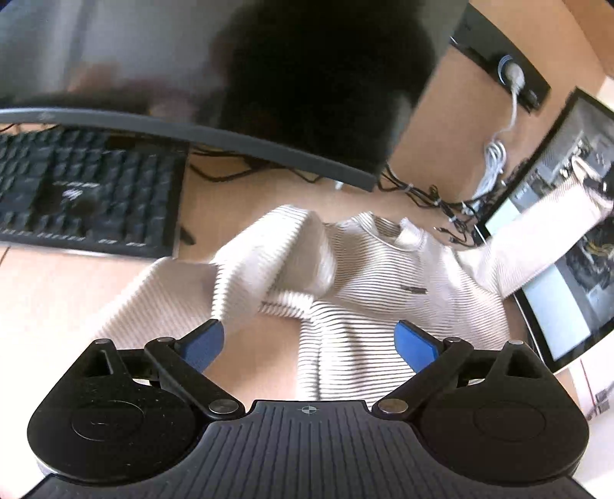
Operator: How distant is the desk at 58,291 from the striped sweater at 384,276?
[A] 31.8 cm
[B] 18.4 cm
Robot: A
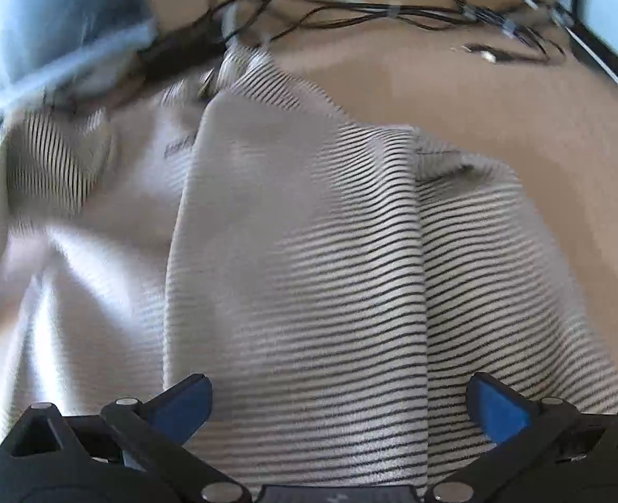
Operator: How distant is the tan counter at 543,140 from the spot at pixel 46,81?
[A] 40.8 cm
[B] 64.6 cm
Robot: A
